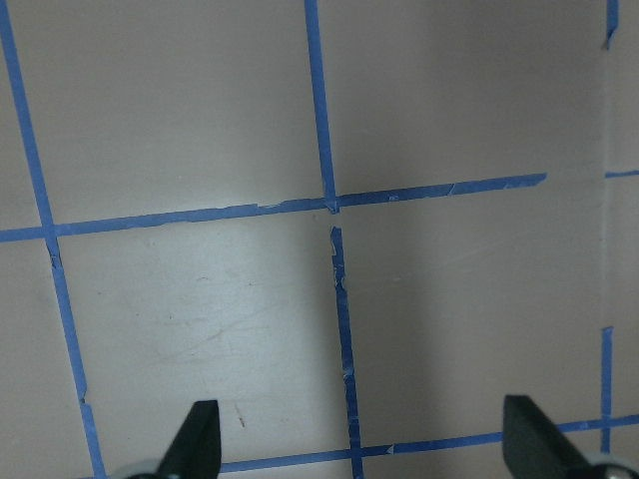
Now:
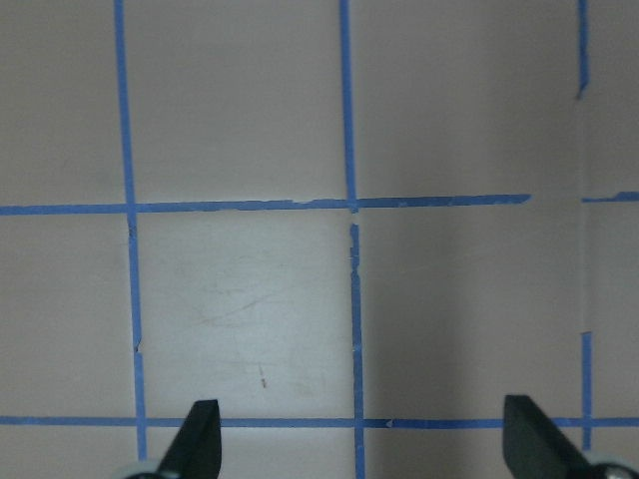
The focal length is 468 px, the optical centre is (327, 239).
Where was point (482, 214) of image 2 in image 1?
[488, 203]
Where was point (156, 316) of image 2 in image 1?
[101, 359]
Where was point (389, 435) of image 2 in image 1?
[392, 463]
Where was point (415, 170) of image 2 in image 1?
[405, 155]
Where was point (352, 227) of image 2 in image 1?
[334, 230]
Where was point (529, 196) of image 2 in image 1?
[545, 175]
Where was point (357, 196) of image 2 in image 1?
[337, 192]
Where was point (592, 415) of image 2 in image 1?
[612, 415]
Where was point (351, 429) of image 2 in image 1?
[348, 460]
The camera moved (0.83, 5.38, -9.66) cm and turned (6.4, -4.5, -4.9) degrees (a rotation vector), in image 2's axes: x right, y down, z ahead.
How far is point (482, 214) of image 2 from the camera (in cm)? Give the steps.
Match in image 1: (488, 203)
Lens distortion: small
With the camera's turn undone = (488, 203) rotated by (-6.4, 4.5, 4.9) degrees = (531, 271)
Shift in y = 271 − 214 = 57 px
Pixels from centre = 271 − 239 = 32 px
Depth = (focal length × move down − pixels from centre × move ahead) ÷ shift = (468 × 5.38 − 32 × (-9.66)) ÷ 57 = (2517.84 − (-309.12)) ÷ 57 = 2826.96 ÷ 57 = 49.6 cm
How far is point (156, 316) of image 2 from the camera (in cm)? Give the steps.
Match in image 1: (101, 359)
Lens distortion: small
With the camera's turn undone = (101, 359) rotated by (-6.4, 4.5, 4.9) degrees = (127, 393)
Shift in y = 393 − 316 = 77 px
Pixels from centre = 393 − 239 = 154 px
Depth = (focal length × move down − pixels from centre × move ahead) ÷ shift = (468 × 5.38 − 154 × (-9.66)) ÷ 77 = (2517.84 − (-1487.64)) ÷ 77 = 4005.48 ÷ 77 = 52.0 cm
